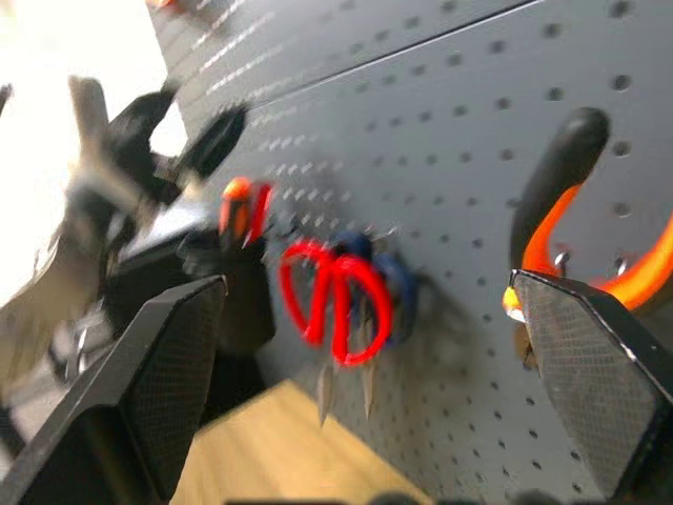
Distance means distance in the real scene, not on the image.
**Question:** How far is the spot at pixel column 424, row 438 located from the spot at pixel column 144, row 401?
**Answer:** Straight line: 37.1 centimeters.

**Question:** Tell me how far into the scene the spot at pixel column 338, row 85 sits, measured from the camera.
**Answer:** About 29.3 centimeters.

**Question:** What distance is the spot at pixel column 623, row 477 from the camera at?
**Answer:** Maybe 6.7 centimeters.

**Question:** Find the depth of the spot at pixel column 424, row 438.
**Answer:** 38.5 centimeters, roughly.

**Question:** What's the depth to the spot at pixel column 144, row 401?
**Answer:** The spot at pixel column 144, row 401 sits about 6.4 centimeters away.

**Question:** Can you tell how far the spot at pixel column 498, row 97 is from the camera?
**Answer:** Estimated at 20.3 centimeters.

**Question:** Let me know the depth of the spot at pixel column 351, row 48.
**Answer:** I'd estimate 26.9 centimeters.

